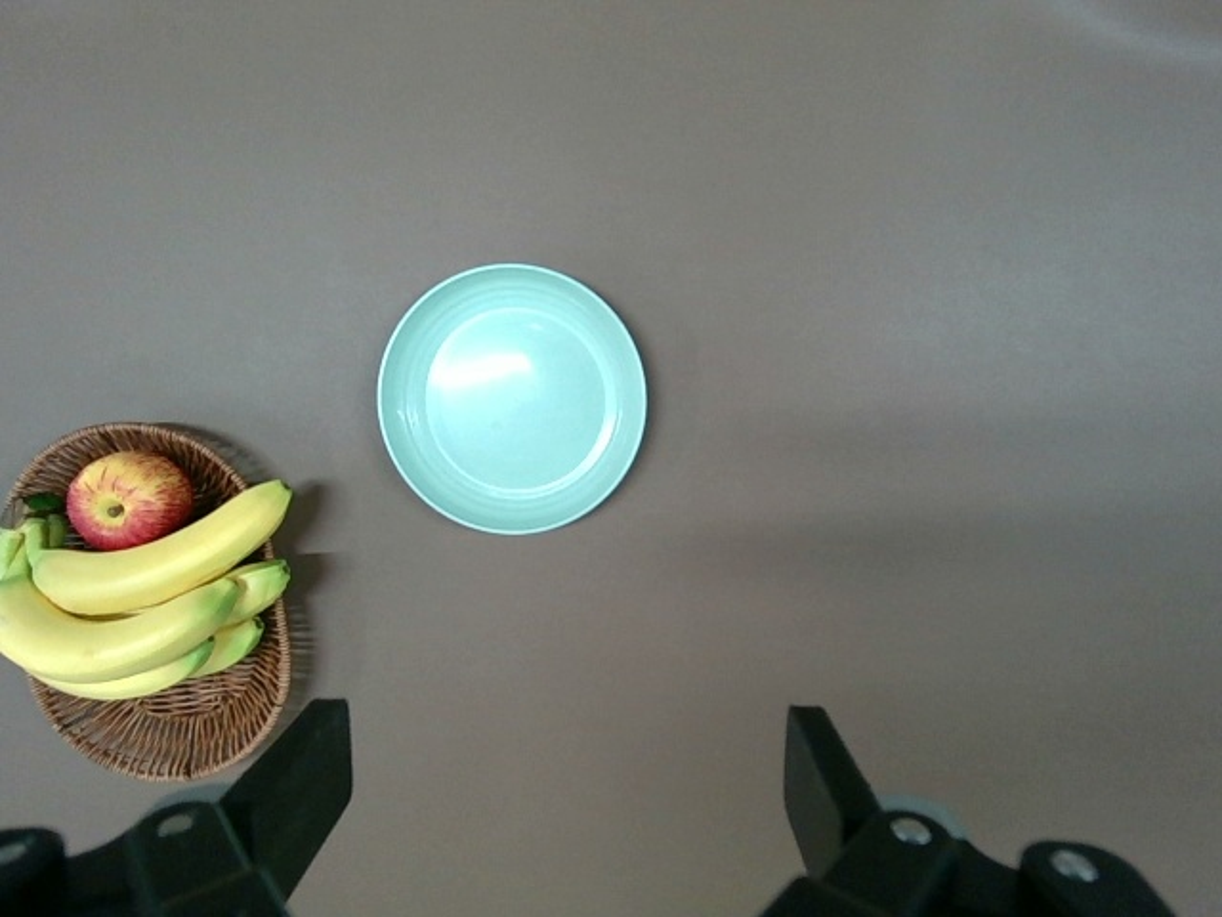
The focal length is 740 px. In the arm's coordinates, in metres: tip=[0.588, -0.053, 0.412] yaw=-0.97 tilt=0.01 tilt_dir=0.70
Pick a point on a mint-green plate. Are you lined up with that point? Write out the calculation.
Mint-green plate: at (510, 377)
Spot straight below the gripper: (605, 507)
Gap right in the image ≈ -0.070 m
Gap up in the image ≈ 0.101 m
Image right, in the arm's axes = (cos(yaw), sin(yaw)) = (cos(-0.97), sin(-0.97)) = (0.565, -0.825)
Image up, in the arm's axes = (-sin(yaw), cos(yaw)) = (0.825, 0.565)
Move = gap right · image right + gap up · image up = -0.070 · (0.565, -0.825) + 0.101 · (0.825, 0.565) = (0.044, 0.115) m
Target = tip + move = (0.588, -0.053) + (0.044, 0.115) = (0.632, 0.062) m
Distance to move = √(0.044² + 0.115²) = 0.123 m
Lined up (within 0.02 m)? 0.123 ≥ 0.02, so no
